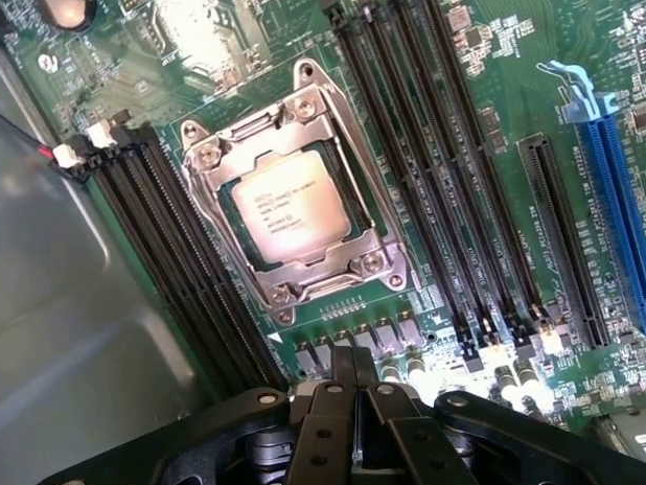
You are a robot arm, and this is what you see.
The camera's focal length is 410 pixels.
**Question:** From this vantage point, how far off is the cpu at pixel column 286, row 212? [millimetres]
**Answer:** Roughly 174 mm.

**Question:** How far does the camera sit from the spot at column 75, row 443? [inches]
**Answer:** Roughly 6.1 in.

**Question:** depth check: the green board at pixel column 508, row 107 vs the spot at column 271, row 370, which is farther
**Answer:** The spot at column 271, row 370.

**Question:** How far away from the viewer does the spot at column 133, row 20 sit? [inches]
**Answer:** Roughly 6.6 in.

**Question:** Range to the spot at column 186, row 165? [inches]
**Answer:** Roughly 7.1 in.

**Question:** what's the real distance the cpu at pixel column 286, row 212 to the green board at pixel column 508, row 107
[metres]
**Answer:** Roughly 0.095 m.

